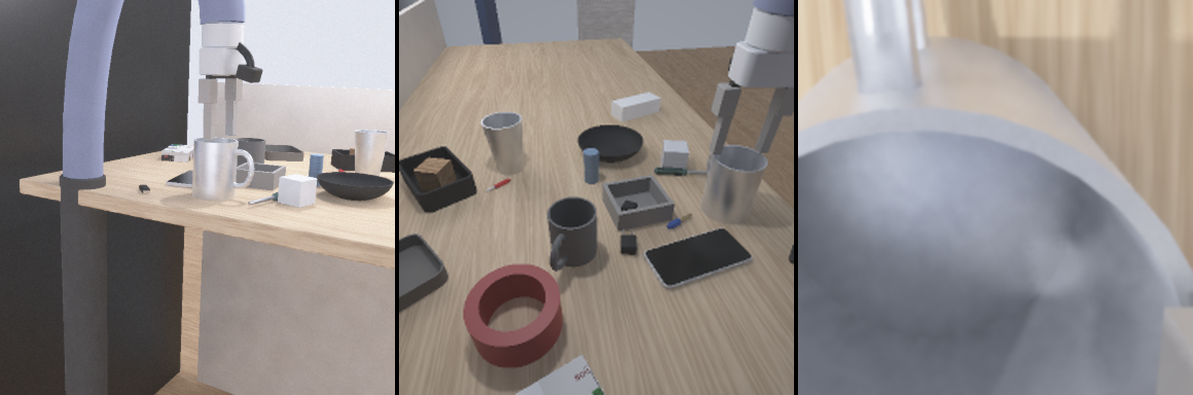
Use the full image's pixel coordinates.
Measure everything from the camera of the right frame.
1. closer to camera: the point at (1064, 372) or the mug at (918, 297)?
The point at (1064, 372).
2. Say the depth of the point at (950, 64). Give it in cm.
15.3 centimetres.
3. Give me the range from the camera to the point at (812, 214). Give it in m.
0.213 metres.
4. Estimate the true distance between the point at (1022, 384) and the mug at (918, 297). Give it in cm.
4.5 centimetres.
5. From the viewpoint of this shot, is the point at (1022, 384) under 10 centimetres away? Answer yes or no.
No.
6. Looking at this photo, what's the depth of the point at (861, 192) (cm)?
21.3 centimetres.
